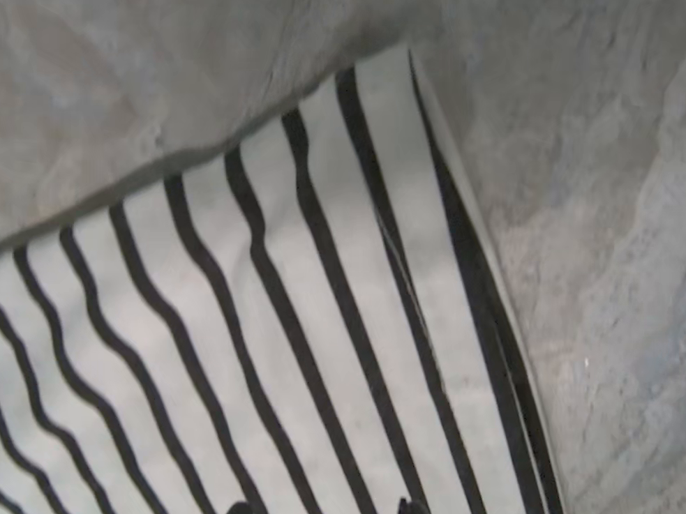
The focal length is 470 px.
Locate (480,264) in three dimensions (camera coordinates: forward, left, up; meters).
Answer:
(0.131, -0.037, -0.002)

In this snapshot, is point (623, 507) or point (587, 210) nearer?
point (587, 210)

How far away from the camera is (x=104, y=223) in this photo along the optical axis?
13.6 cm

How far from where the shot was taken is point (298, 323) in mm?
142

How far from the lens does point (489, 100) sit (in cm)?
11.9

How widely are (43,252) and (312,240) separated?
84 mm

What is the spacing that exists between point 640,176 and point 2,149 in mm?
174

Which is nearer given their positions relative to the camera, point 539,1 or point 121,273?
point 539,1

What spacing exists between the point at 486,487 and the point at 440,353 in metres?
0.049

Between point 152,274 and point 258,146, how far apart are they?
0.050m

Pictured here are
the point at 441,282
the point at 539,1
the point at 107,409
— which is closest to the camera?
the point at 539,1

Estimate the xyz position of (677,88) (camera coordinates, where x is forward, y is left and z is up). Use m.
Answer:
(0.115, -0.079, 0.037)

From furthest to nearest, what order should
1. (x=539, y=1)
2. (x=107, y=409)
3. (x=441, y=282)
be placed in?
(x=107, y=409) > (x=441, y=282) > (x=539, y=1)

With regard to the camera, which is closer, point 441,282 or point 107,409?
point 441,282

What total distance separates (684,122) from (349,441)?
0.123m

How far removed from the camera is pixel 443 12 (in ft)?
0.373

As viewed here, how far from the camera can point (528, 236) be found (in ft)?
0.423

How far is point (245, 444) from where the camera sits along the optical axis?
157 millimetres

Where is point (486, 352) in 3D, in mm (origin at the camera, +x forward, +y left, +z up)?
(140, -42, -26)

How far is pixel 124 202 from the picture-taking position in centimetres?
13.4

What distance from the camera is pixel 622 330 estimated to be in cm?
13.5

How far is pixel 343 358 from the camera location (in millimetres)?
145

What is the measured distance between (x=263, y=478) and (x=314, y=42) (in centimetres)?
13.1
